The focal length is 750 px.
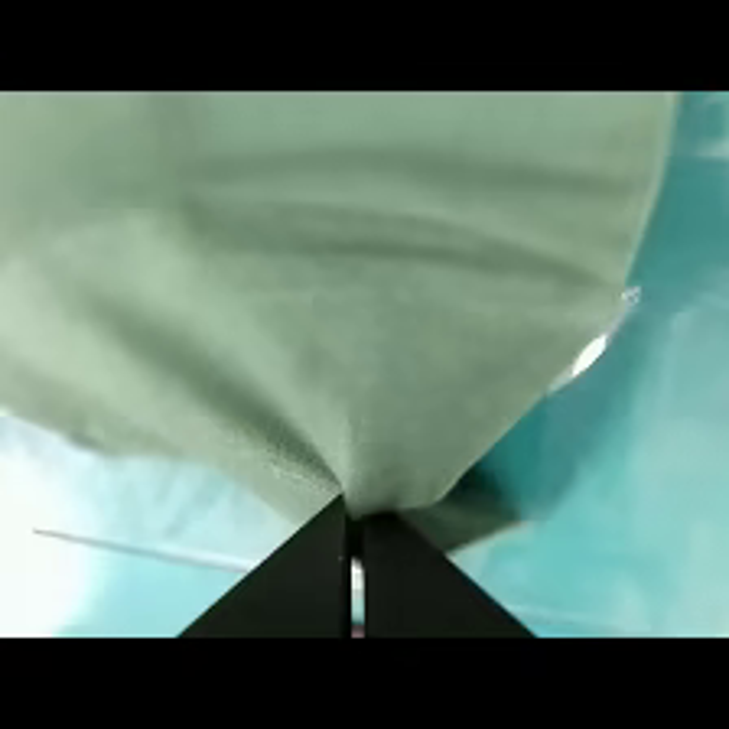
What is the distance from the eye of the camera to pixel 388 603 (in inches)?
4.76

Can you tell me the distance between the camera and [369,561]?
0.14 meters

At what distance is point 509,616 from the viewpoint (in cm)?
11.2

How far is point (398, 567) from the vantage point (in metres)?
0.13

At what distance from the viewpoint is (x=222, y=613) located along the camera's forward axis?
11.1 centimetres

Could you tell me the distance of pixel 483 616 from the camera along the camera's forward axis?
0.11 metres

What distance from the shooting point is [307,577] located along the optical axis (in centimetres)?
12.3
